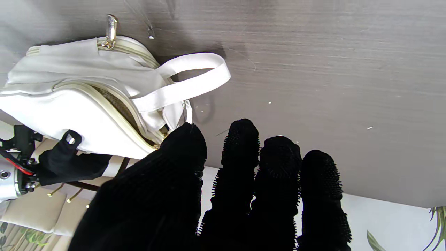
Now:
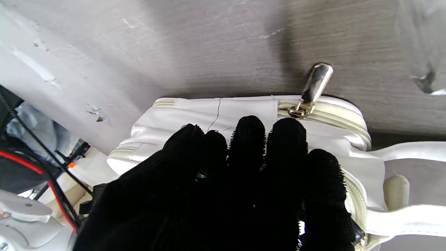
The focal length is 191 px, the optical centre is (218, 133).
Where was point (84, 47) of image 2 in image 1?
out of view
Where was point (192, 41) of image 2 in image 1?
out of view
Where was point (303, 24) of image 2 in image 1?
out of view
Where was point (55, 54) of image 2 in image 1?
out of view
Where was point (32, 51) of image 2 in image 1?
out of view
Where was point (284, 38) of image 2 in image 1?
out of view
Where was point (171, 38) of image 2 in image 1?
out of view
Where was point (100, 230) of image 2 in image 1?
on the gripper
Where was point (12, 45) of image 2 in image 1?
out of view
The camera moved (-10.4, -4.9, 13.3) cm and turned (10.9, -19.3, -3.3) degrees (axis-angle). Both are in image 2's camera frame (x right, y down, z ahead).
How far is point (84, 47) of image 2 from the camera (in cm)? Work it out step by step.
In image 1: out of view, so can't triangulate
Depth by eye ~ 21.6 cm
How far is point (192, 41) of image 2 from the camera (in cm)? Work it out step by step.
In image 1: out of view, so can't triangulate
Depth by eye ~ 14.2 cm
